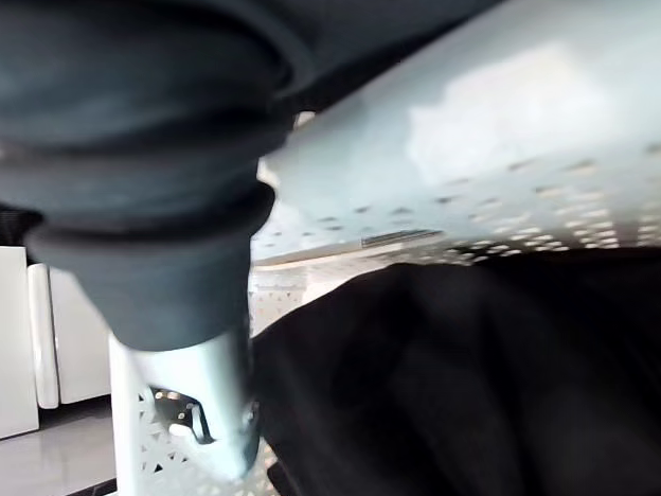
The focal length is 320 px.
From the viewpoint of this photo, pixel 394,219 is 8.6 cm away.
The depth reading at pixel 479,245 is 9.3 cm.
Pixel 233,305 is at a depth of 6.1 cm.
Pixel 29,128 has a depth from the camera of 3.5 cm.
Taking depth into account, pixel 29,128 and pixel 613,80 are 6.8 cm apart.
